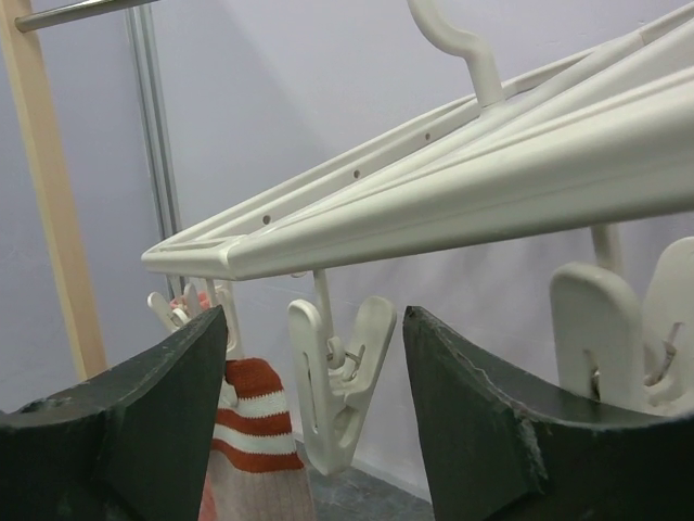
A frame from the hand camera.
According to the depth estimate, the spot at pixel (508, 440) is 6.8 cm from the camera.
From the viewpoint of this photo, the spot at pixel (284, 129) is 64.6 cm away.
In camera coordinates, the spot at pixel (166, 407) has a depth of 8.7 cm.
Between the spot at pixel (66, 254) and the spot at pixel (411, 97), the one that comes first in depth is the spot at pixel (66, 254).
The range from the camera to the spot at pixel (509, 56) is 46.7 cm.
